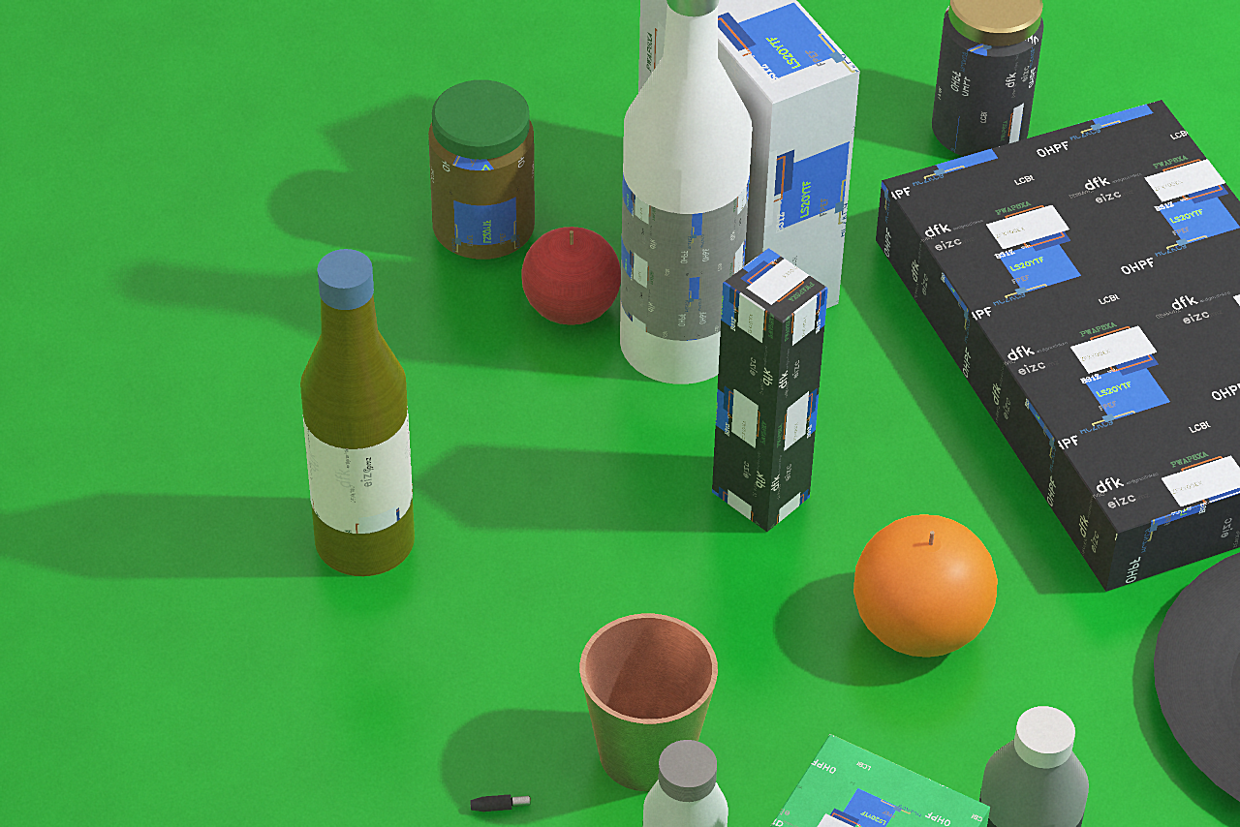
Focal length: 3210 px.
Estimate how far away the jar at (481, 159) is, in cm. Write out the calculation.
True span ≈ 11.7 cm
Opposite edges: (479, 79), (484, 258)
Span in pixels = sqrt((484 - 479)^2 + (258 - 79)^2) = 179 px
Distance = focal length * true span / span in pixels = 3210 * 11.7 / 179 = 209.8 cm
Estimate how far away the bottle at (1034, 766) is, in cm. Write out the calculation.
True span ≈ 5.0 cm
Opposite edges: (985, 766), (1082, 766)
Span in pixels = 1082 - 985 = 97 px
Distance = focal length * true span / span in pixels = 3210 * 5.0 / 97 = 165.5 cm
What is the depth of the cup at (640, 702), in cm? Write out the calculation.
True span ≈ 7.3 cm
Opposite edges: (590, 714), (714, 685)
Span in pixels = sqrt((714 - 590)^2 + (714 - 685)^2) = 127 px
Distance = focal length * true span / span in pixels = 3210 * 7.3 / 127 = 184.5 cm
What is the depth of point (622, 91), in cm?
219.1
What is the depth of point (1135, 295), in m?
1.99
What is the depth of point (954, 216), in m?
2.04
